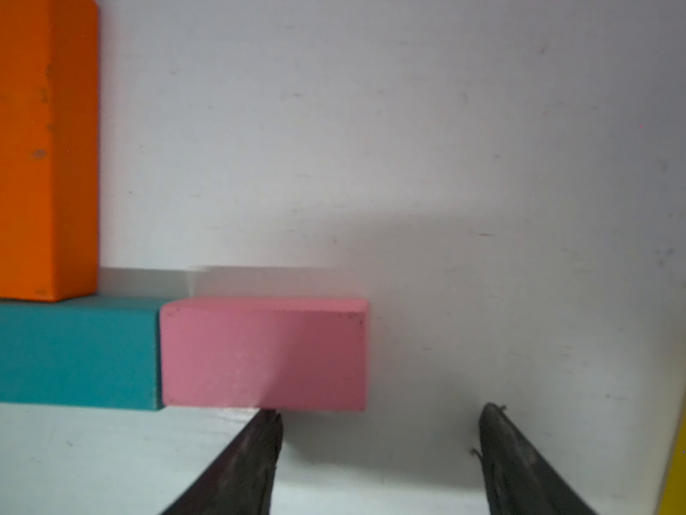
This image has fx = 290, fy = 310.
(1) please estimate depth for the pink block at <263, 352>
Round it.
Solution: 8 centimeters.
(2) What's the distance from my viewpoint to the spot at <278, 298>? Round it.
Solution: 10 centimeters.
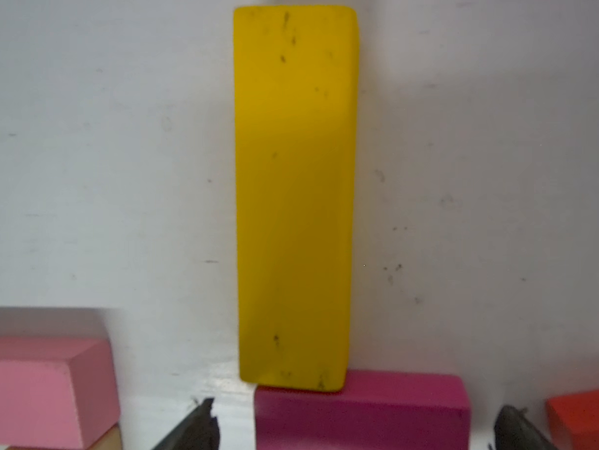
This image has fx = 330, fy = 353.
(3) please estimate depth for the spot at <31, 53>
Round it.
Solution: 11 centimeters.
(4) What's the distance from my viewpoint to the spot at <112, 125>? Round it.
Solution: 11 centimeters.
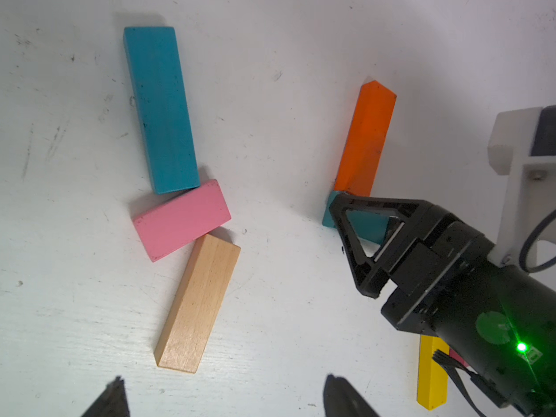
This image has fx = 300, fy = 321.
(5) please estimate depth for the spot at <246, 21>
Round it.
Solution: 21 centimeters.
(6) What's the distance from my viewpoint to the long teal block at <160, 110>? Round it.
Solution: 17 centimeters.
